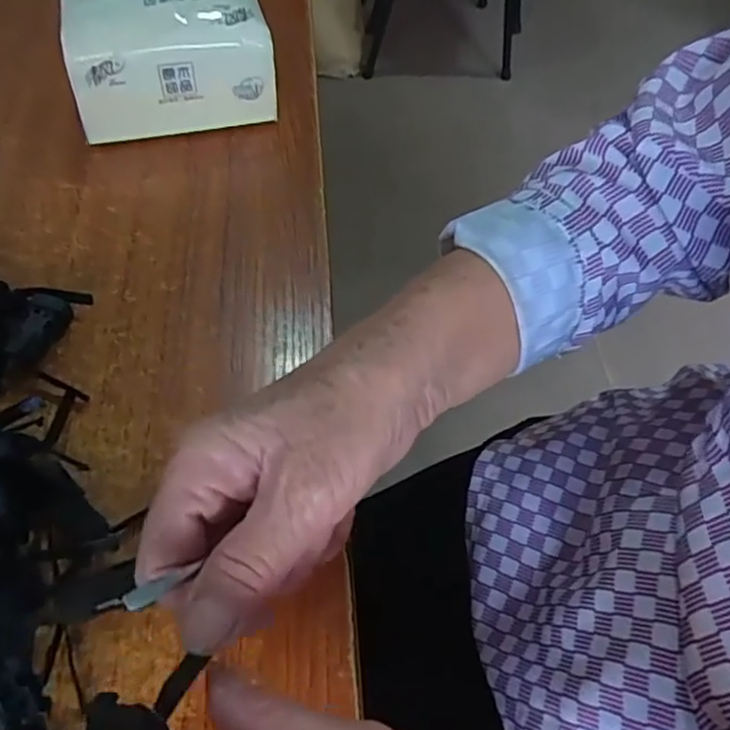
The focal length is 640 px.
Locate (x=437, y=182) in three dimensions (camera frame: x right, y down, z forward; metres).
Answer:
(0.201, -0.514, 1.816)

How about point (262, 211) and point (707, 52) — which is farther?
point (262, 211)

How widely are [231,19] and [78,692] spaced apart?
38.9cm

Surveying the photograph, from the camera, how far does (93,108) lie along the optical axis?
0.415 metres

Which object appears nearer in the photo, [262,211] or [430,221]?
[262,211]

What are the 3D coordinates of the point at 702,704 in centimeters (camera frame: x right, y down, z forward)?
(13.2, 13.3, 25.8)

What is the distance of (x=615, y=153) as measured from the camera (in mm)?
305

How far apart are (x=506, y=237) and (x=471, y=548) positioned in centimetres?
22.5

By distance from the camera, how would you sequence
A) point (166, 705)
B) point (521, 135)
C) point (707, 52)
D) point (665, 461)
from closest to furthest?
point (166, 705)
point (707, 52)
point (665, 461)
point (521, 135)

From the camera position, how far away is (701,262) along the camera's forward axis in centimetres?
31.2

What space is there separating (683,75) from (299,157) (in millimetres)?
241

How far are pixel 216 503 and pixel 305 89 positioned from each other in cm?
37.9

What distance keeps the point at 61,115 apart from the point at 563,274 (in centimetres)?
38.7

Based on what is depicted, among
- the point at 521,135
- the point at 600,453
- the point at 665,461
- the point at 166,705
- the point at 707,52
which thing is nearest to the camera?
the point at 166,705

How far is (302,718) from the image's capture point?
183 mm

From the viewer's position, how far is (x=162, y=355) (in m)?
0.346

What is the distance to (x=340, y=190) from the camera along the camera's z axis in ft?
5.708

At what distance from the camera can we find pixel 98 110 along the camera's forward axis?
41.8 centimetres

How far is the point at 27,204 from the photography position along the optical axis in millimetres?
403

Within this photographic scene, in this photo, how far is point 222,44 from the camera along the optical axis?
409 mm

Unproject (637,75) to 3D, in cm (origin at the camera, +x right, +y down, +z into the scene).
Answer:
(80.6, -85.9, 193.3)

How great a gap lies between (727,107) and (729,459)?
0.149 metres

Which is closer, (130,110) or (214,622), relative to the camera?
(214,622)
